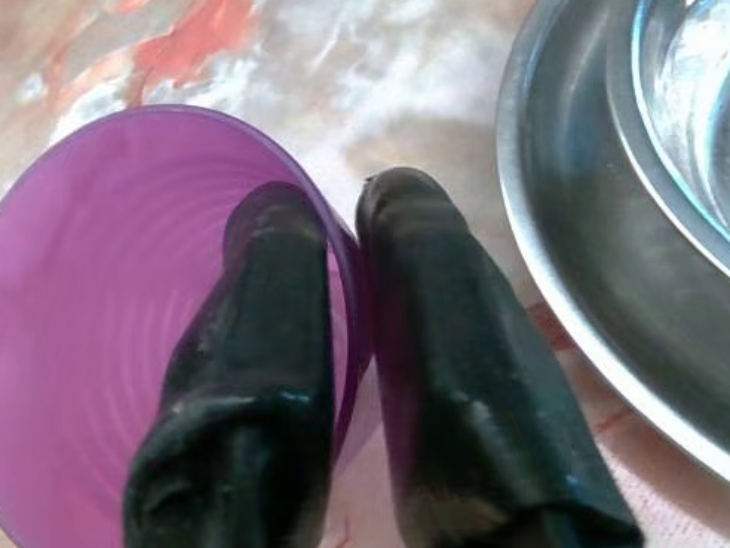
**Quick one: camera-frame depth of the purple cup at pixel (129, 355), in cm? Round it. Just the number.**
14

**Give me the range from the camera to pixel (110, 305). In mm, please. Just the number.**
140

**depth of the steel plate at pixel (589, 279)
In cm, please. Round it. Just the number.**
14

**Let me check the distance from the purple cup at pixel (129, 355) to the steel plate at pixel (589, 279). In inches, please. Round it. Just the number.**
4

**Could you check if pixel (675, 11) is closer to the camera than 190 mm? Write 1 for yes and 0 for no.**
1

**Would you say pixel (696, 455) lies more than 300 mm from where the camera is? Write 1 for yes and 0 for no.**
0

